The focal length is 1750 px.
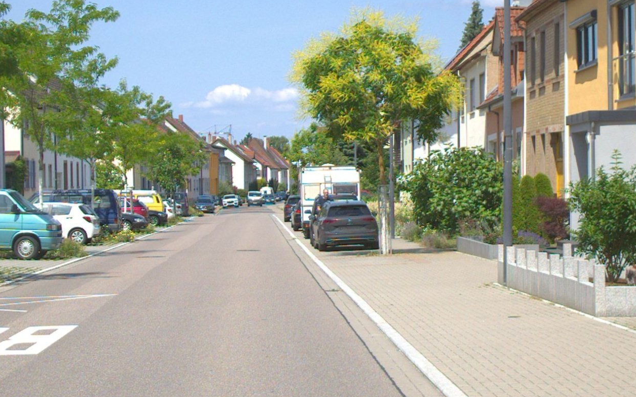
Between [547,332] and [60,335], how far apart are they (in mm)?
5516

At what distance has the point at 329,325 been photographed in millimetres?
21269

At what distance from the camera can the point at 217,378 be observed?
15034mm

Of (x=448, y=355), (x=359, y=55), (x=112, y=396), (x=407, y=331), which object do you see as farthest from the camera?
(x=359, y=55)

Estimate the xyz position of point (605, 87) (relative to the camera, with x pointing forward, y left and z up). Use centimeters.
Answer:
(4261, -694, 267)

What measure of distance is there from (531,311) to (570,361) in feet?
22.0

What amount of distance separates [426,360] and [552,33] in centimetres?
3602

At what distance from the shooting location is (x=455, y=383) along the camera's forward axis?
47.4ft

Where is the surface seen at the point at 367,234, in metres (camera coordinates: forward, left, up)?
(49.95, -1.40, -1.04)

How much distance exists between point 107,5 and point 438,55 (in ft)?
36.9

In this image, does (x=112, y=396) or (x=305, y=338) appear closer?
(x=112, y=396)

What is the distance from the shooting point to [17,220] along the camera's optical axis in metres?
46.1

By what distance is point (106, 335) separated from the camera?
65.2 feet

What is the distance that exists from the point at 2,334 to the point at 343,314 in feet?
17.1

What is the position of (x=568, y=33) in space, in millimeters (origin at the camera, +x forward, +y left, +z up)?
(48304, -6873, 4498)

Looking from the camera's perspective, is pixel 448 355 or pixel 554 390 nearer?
pixel 554 390

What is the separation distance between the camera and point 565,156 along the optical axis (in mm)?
49367

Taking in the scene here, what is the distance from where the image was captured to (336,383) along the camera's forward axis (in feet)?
48.0

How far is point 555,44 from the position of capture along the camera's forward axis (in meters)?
51.4

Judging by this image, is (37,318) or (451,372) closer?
(451,372)

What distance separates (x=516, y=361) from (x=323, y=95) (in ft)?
93.3

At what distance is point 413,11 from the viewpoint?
43886 mm

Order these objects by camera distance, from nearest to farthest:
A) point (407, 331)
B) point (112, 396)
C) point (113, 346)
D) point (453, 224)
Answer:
1. point (112, 396)
2. point (113, 346)
3. point (407, 331)
4. point (453, 224)
